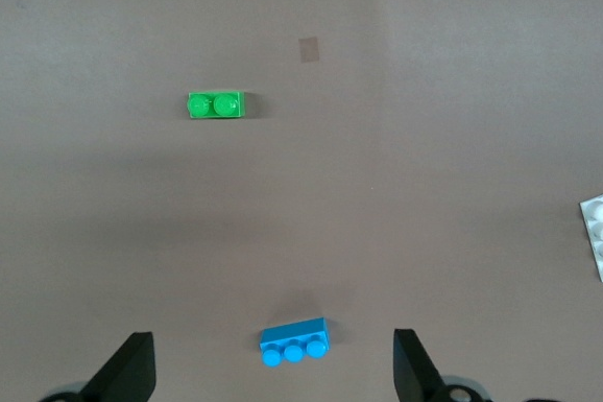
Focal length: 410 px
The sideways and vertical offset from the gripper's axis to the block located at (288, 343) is 1 centimeter left and 19 centimeters down.
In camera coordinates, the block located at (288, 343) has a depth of 57 centimeters.
